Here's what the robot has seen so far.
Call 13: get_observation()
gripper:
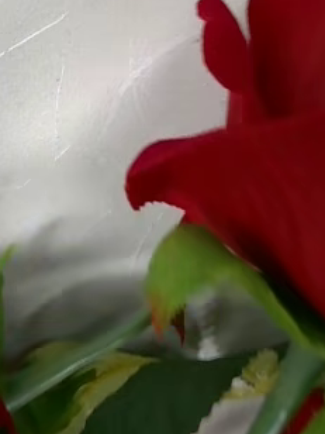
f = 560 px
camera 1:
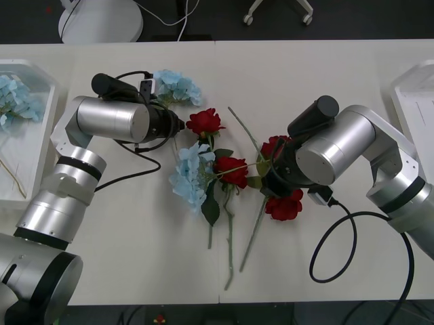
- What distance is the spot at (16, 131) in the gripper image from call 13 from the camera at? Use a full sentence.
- Relative to the camera, the spot at (16, 131) in the gripper image from call 13 sits at a depth of 12.3 centimetres.
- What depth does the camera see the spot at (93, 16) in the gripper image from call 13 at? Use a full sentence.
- The spot at (93, 16) in the gripper image from call 13 lies at roughly 10.7 centimetres from the camera.
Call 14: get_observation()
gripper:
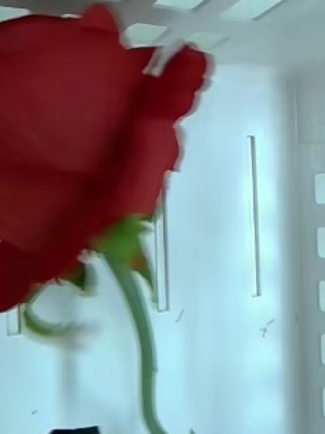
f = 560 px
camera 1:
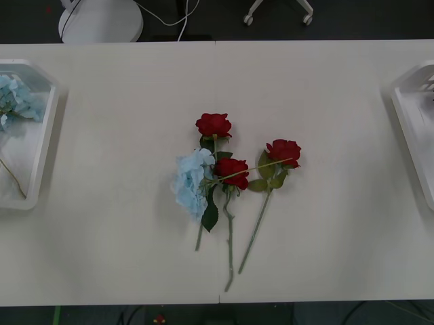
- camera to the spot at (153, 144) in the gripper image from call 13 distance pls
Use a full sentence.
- The spot at (153, 144) in the gripper image from call 13 appears at a camera distance of 12.2 centimetres.
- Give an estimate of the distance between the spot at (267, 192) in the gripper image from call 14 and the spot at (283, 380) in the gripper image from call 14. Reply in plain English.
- Straight-line distance, the spot at (267, 192) in the gripper image from call 14 to the spot at (283, 380) in the gripper image from call 14: 8.9 centimetres.
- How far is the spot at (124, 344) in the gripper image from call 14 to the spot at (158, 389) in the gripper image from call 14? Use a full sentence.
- distance from the spot at (124, 344) in the gripper image from call 14 to the spot at (158, 389) in the gripper image from call 14 is roughly 2.5 centimetres
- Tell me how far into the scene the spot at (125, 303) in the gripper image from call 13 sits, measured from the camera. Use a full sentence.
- In camera coordinates, the spot at (125, 303) in the gripper image from call 13 has a depth of 15.3 centimetres.
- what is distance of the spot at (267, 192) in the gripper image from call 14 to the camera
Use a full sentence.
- The spot at (267, 192) in the gripper image from call 14 sits 25.7 centimetres from the camera.
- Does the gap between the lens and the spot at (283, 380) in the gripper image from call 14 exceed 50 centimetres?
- nope
